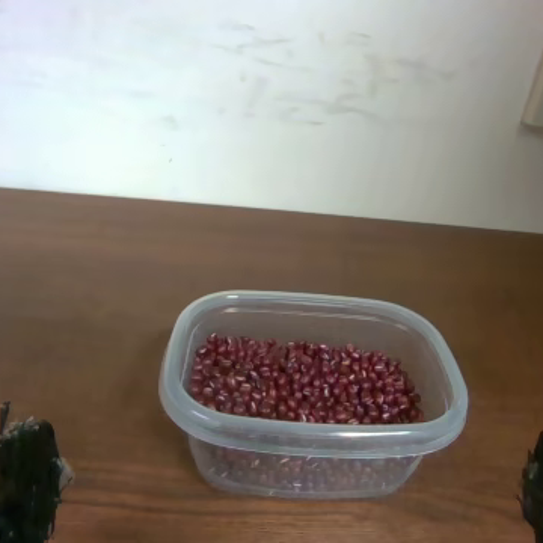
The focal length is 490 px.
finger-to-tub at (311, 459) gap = 16 centimeters
